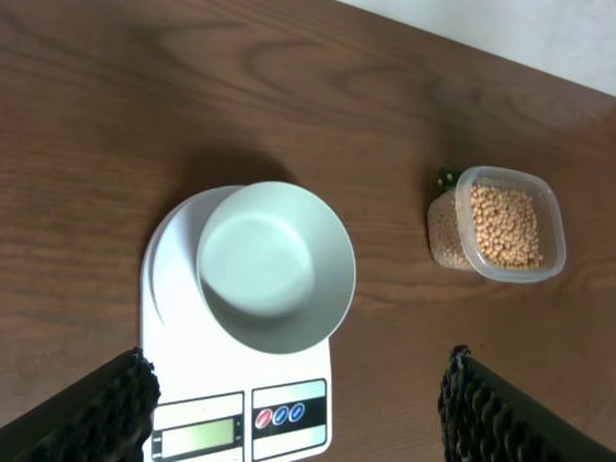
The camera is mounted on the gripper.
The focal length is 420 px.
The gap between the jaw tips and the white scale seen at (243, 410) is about 25 cm.
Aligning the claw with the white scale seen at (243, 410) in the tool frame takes 4 cm to the left and 19 cm down.
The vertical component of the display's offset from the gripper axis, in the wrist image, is 19 cm down.
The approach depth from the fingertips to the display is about 13 cm.
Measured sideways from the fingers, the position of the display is 8 cm to the left.
